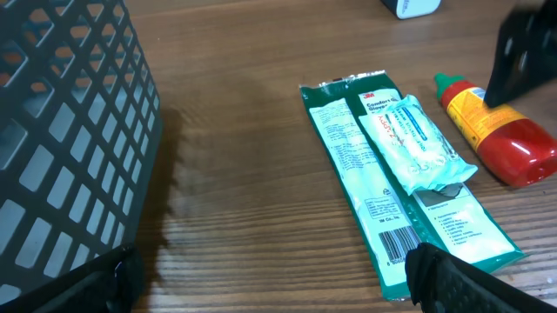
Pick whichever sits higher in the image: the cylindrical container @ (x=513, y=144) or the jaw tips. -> The cylindrical container @ (x=513, y=144).
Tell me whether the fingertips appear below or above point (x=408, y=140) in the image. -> Below.
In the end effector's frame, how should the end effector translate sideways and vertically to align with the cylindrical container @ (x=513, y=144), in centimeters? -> 24.1 right / 4.3 down
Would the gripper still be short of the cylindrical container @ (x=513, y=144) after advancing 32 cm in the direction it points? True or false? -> False.
